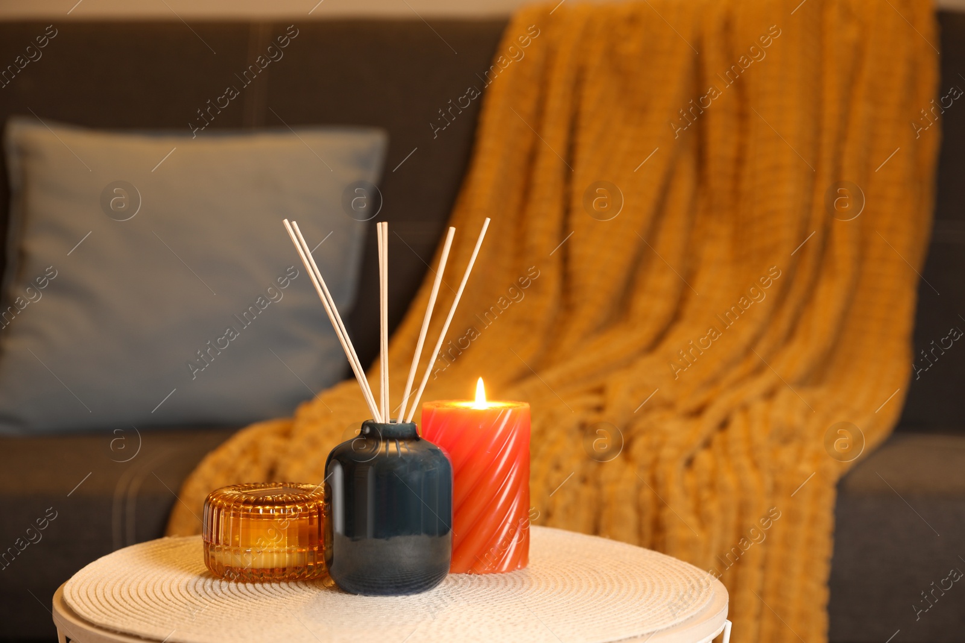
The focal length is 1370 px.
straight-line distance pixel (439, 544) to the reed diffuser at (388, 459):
6 cm.
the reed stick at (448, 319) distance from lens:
87 cm.
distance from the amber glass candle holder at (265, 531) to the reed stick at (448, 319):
18 cm.
